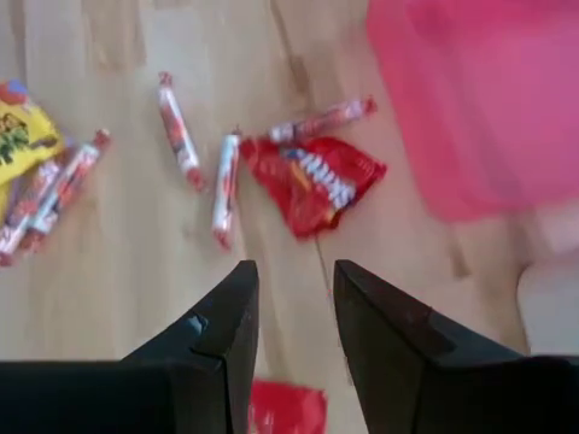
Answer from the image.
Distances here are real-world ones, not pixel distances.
> How far is it from the spot at pixel 387,286 over to the spot at pixel 54,17? Roughly is fine. Use a full sentence.
A straight line from the spot at pixel 387,286 to the spot at pixel 54,17 would be 324 mm long.
> how far apart the spot at pixel 37,275 and the spot at pixel 9,154
Roughly is fine. Use a full sentence.
The distance from the spot at pixel 37,275 to the spot at pixel 9,154 is 77 mm.
> If I drew a straight line from the spot at pixel 216,78 to the spot at pixel 530,206, how long would it be? Roughly is fine. Use a full sentence.
Measured in 3D, the distance from the spot at pixel 216,78 to the spot at pixel 530,206 is 225 mm.
> Compare the depth of the spot at pixel 216,78 and the spot at pixel 9,154; which is closer to the camera? Use a full sentence.
Depth-wise, of the spot at pixel 216,78 and the spot at pixel 9,154, the nearer is the spot at pixel 9,154.
> Which one's nearer, the spot at pixel 530,206 or the spot at pixel 387,286? Use a full sentence.
Comparing how far the spot at pixel 530,206 and the spot at pixel 387,286 are from the camera, the nearer is the spot at pixel 387,286.
> camera to the spot at pixel 54,17 distance pls
Roughly is fine. Use a full sentence.
Seen from the camera, the spot at pixel 54,17 lies at a depth of 284 mm.
